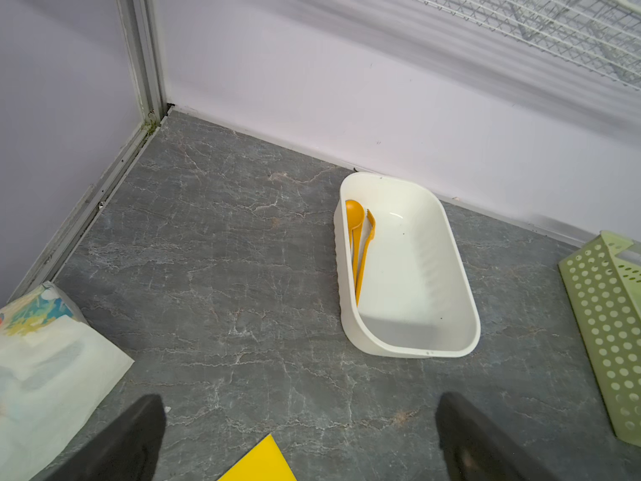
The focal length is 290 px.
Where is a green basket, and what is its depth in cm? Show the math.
Pixel: (611, 275)
Endpoints: (626, 238), (626, 441)
Apparent span = 441 − 238 = 203 px
True span ≈ 29.2 cm
Distance = focal length × true span / apparent span = 290 × 29.2 / 203 = 41.7 cm
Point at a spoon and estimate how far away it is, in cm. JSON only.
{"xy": [355, 215], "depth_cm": 44.0}
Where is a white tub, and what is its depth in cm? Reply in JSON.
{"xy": [414, 317], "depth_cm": 39.4}
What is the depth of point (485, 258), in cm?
48.9
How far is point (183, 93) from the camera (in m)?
0.497
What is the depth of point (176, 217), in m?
0.389
